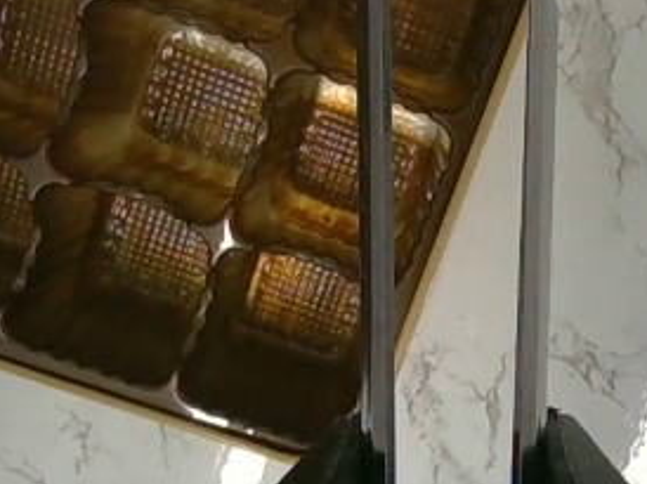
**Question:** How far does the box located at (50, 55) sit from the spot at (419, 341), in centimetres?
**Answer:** Straight line: 12.7 cm.

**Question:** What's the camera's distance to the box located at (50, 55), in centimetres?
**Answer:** Around 26.0 cm.

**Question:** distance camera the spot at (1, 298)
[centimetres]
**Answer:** It's roughly 23.3 cm from the lens.

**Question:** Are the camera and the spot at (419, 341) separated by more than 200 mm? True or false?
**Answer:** True.

